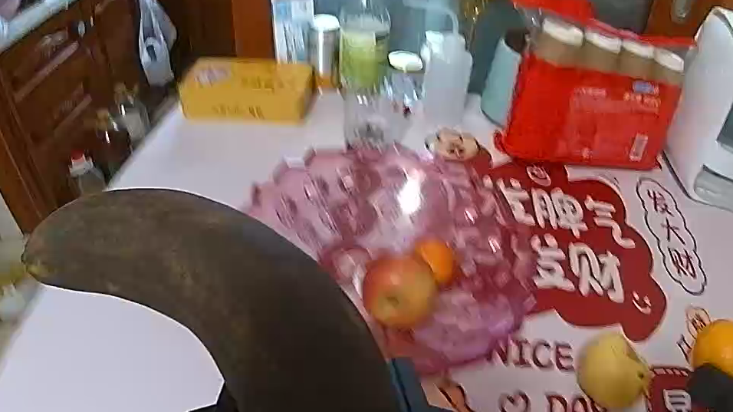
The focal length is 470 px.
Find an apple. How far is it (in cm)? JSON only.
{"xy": [399, 284], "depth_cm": 39.1}
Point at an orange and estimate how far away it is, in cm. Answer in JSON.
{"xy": [438, 253], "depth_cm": 43.8}
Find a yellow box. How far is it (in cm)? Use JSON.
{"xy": [221, 87], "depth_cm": 63.5}
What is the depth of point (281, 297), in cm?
9.2
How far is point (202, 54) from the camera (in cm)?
215.0
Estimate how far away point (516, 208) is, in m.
0.540
